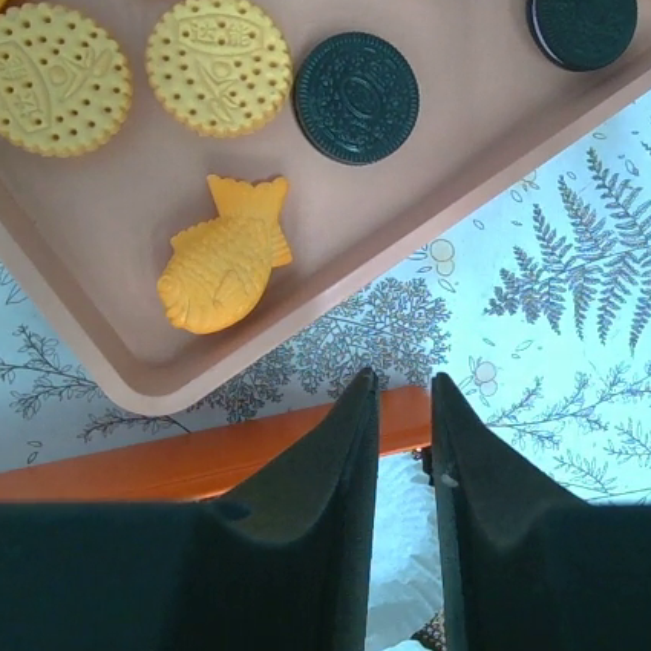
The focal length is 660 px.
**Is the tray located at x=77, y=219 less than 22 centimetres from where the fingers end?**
yes

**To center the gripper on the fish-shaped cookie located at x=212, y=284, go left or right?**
From what I can see, left.

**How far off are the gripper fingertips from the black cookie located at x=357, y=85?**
That's about 13.0 centimetres.

